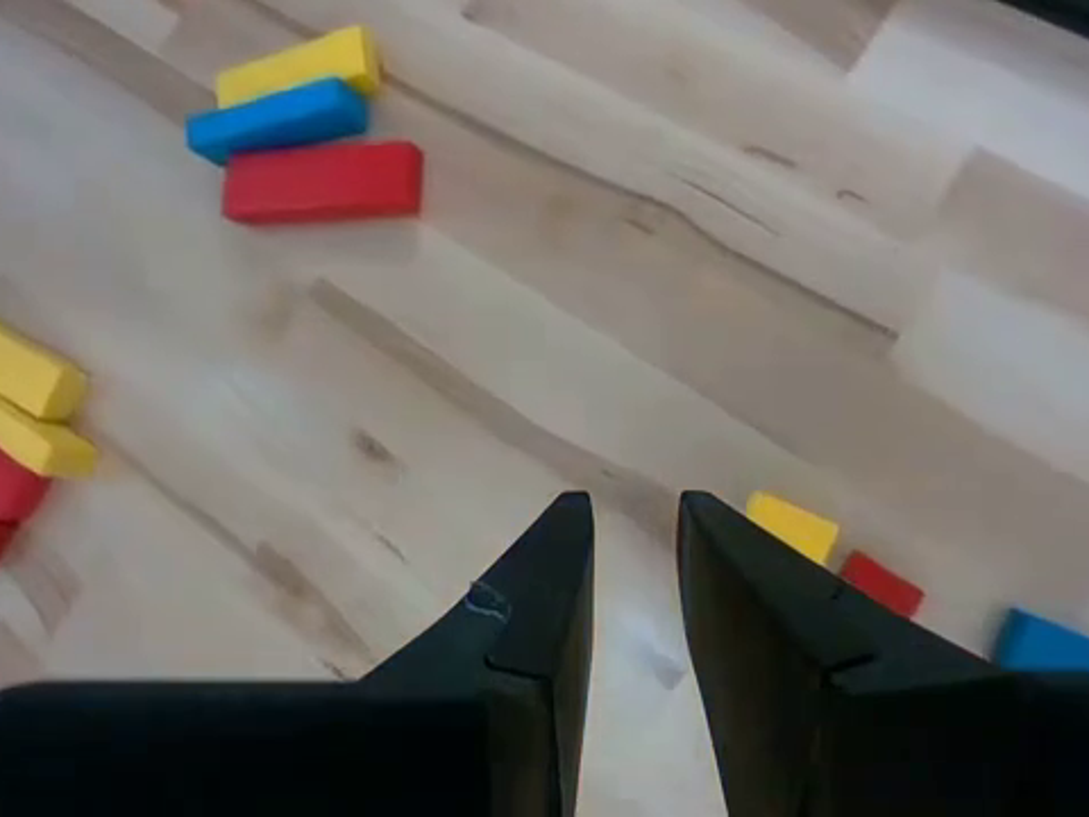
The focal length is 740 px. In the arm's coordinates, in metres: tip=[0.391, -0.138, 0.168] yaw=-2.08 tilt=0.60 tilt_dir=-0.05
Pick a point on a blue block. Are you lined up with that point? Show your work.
Blue block: at (307, 114)
Where the gripper would land if it went straight down: (744, 528)
Gap right in the picture ≈ -0.173 m
Gap up in the picture ≈ 0.174 m
Picture right, in the arm's axes = (cos(yaw), sin(yaw)) = (cos(-2.08), sin(-2.08)) = (-0.487, -0.873)
Picture up, in the arm's axes = (-sin(yaw), cos(yaw)) = (0.873, -0.487)
Move = gap right × picture right + gap up × picture up = -0.173 × (-0.487, -0.873) + 0.174 × (0.873, -0.487) = (0.236, 0.066) m
Target = tip + move = (0.391, -0.138) + (0.236, 0.066) = (0.627, -0.072) m
Distance to move = √(0.236² + 0.066²) = 0.245 m
Lined up (within 0.02 m)? 0.245 ≥ 0.02, so no
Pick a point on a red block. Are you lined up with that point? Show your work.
Red block: at (348, 180)
Where the gripper would land if it went straight down: (744, 528)
Gap right in the picture ≈ -0.158 m
Gap up in the picture ≈ 0.146 m
Picture right, in the arm's axes = (cos(yaw), sin(yaw)) = (cos(-2.08), sin(-2.08)) = (-0.487, -0.873)
Picture up, in the arm's axes = (-sin(yaw), cos(yaw)) = (0.873, -0.487)
Move = gap right × picture right + gap up × picture up = -0.158 × (-0.487, -0.873) + 0.146 × (0.873, -0.487) = (0.204, 0.067) m
Target = tip + move = (0.391, -0.138) + (0.204, 0.067) = (0.595, -0.071) m
Distance to move = √(0.204² + 0.067²) = 0.215 m
Lined up (within 0.02 m)? 0.215 ≥ 0.02, so no
